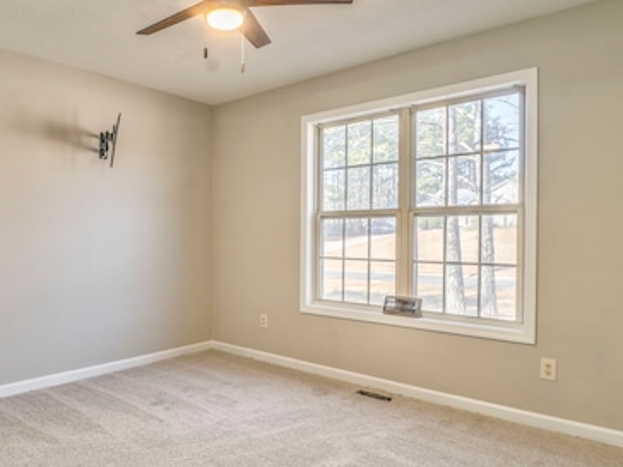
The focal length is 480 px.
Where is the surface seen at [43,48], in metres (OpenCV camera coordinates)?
(-1.89, -1.30, 3.16)

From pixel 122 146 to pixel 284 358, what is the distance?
2.32 metres

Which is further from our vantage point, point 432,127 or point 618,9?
point 432,127

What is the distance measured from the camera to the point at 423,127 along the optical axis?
3.56 meters

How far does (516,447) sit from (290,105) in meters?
3.00

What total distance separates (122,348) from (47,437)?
1.40m

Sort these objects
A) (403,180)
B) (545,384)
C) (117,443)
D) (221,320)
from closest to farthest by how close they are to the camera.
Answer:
1. (117,443)
2. (545,384)
3. (403,180)
4. (221,320)

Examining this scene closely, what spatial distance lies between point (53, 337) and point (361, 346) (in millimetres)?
2375

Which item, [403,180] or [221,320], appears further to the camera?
[221,320]

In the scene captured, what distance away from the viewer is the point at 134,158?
13.1ft

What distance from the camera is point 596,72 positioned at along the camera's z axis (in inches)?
114

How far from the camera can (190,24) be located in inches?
114

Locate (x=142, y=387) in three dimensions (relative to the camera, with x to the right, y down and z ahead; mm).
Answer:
(-1278, 1161, 3425)

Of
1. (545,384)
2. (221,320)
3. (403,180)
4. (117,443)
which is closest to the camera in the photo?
(117,443)

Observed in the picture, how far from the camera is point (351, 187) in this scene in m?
3.95

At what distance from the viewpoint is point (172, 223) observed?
14.3 ft

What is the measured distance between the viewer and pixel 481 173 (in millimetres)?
3321

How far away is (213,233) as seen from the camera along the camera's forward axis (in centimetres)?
473

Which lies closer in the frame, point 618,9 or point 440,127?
point 618,9

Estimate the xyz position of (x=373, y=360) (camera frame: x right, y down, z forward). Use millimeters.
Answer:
(450, 960, 3663)

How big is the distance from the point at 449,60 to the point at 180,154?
2.44 meters

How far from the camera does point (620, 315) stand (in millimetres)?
2828

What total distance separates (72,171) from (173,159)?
1011 millimetres
